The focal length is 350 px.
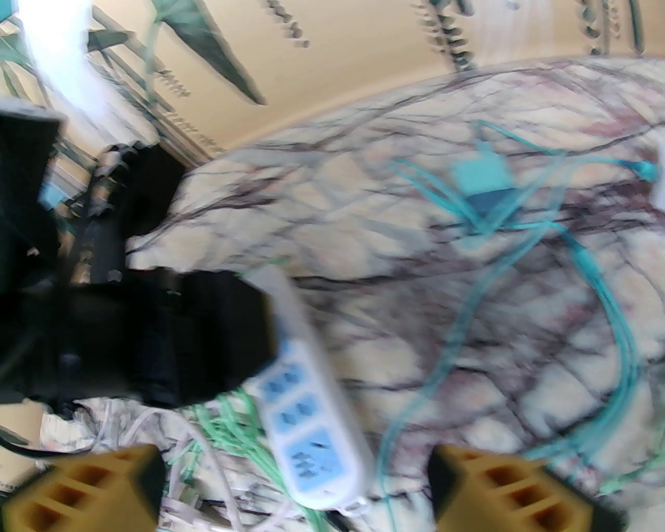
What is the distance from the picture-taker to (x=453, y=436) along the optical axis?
6.74 inches

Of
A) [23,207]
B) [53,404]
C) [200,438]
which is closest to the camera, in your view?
[23,207]

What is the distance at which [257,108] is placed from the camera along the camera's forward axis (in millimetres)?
448

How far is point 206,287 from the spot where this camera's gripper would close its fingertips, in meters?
0.096

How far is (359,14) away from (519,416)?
395 millimetres

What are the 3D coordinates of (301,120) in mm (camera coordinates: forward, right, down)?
(440, 2, -201)

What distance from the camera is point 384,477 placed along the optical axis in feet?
0.593

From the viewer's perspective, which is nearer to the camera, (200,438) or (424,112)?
(200,438)

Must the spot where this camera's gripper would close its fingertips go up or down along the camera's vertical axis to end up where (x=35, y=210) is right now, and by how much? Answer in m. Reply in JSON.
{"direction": "up", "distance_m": 0.068}

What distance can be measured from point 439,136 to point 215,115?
33.1cm

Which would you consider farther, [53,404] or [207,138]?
[207,138]

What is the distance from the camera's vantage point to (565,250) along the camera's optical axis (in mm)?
177

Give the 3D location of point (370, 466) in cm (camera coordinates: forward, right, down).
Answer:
(18.3, 4.3, 12.0)

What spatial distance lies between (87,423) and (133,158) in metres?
0.416

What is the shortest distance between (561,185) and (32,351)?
326mm

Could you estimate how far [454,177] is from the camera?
255 mm

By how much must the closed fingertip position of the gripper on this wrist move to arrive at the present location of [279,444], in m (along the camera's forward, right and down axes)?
(0.114, -0.015, 0.064)

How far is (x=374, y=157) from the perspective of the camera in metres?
0.317

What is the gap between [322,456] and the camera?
18.5 cm

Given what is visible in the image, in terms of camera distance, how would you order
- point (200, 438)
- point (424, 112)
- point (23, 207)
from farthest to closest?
point (424, 112) → point (200, 438) → point (23, 207)

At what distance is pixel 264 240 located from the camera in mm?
348

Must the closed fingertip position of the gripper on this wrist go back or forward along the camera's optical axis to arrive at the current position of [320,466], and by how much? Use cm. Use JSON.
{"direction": "forward", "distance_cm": 9.4}

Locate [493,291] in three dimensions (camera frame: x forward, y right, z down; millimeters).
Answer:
(198, 125, 14)

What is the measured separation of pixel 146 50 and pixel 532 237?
48.8cm

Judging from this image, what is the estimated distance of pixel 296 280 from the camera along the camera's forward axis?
298 mm

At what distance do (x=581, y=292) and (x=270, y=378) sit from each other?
217 millimetres

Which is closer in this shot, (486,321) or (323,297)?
(486,321)
